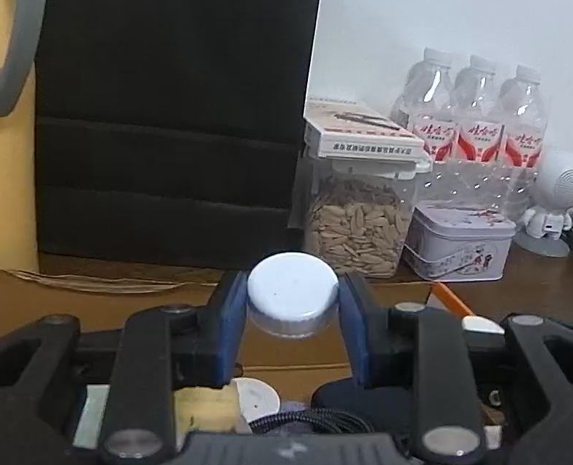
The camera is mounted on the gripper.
By my estimate, point (432, 108) is 23 in from the camera.
A straight line from point (432, 108) to point (540, 162) would be 7 in long.
Given point (112, 439) and point (540, 162), the farther one from the lens is point (540, 162).
Point (50, 180) sits 18 in from the camera.
In this image, the depth of point (188, 21) is roughly 17 in.
From where the picture was taken, point (120, 393) is about 3 in away.
